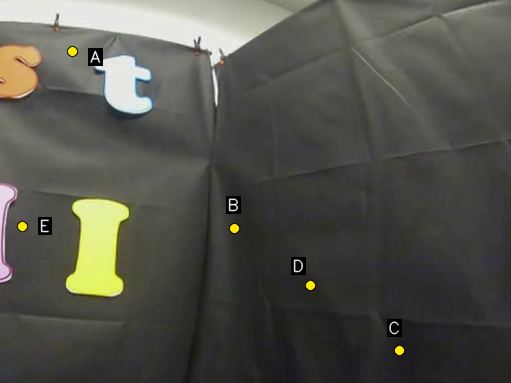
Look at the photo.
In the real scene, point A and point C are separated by 1.393 metres, point to point.
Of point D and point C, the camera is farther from point D.
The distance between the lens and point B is 1.116 metres.
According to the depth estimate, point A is 1.183 metres from the camera.
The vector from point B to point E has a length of 0.608 metres.
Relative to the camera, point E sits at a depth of 0.895 metres.
